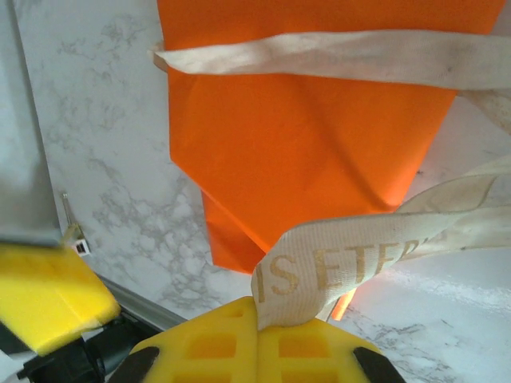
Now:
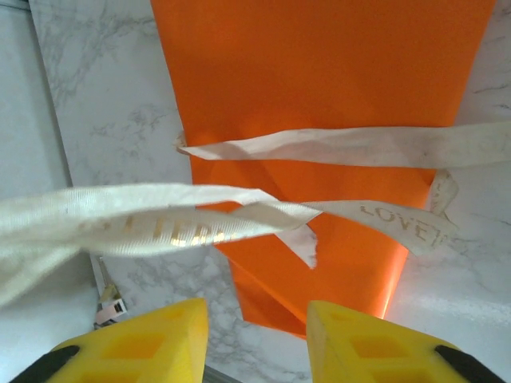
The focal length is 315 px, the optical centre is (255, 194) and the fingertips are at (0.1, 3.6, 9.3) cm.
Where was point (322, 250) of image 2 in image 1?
[310, 185]
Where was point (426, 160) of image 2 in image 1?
[449, 77]
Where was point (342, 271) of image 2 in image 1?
[330, 211]
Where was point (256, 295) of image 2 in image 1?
[229, 236]
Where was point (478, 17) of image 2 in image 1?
out of view
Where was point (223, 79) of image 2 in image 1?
out of view
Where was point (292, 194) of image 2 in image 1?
[285, 119]
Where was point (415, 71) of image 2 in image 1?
out of view
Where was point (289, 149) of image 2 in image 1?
[286, 60]
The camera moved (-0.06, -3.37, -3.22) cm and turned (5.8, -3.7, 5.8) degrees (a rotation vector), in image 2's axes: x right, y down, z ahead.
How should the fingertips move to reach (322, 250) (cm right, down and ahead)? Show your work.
Match in image 1: (310, 185)
Lens distortion: small
Without the rotation = (310, 185) rotated by (-5.8, 3.7, -5.8) degrees = (332, 210)
Disparity in y = 210 - 250 = -40 px
Pixels from centre = 210 - 194 = 16 px
Depth = (focal length * move down - pixels from centre * move ahead) / disparity = (315 * (-3.37) - 16 * (-3.22)) / (-40) = (-1061.55 - (-51.52)) / (-40) = -1010.03 / (-40) = 25.3 cm
Right of the camera = (x - centre x) * depth / focal length = (322 - 255) * 25.3 / 315 = 5.4 cm
Down from the camera = (y - centre y) * depth / focal length = (250 - 194) * 25.3 / 315 = 4.5 cm
Offset = (right, down, depth) - fingertips = (5.4, 4.5, 25.3) - (0.1, 3.6, 9.3) = (5.3, 0.9, 16.0) cm
Between the fingers? no
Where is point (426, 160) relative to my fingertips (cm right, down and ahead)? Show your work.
Match in image 1: (449, 77)
Lens distortion: small
Without the rotation = (449, 77) rotated by (-5.8, 3.7, -5.8) degrees = (459, 88)
Disparity in y = 88 - 160 = -72 px
Pixels from centre = 88 - 194 = -106 px
Depth = (focal length * move down - pixels from centre * move ahead) / disparity = (315 * (-3.37) - (-106) * (-3.22)) / (-72) = (-1061.55 - 341.32) / (-72) = -1402.87 / (-72) = 19.5 cm
Right of the camera: about 10.8 cm
Down from the camera: about -2.1 cm
Offset = (right, down, depth) - fingertips = (10.8, -2.1, 19.5) - (0.1, 3.6, 9.3) = (10.7, -5.7, 10.2) cm
Between the fingers? no
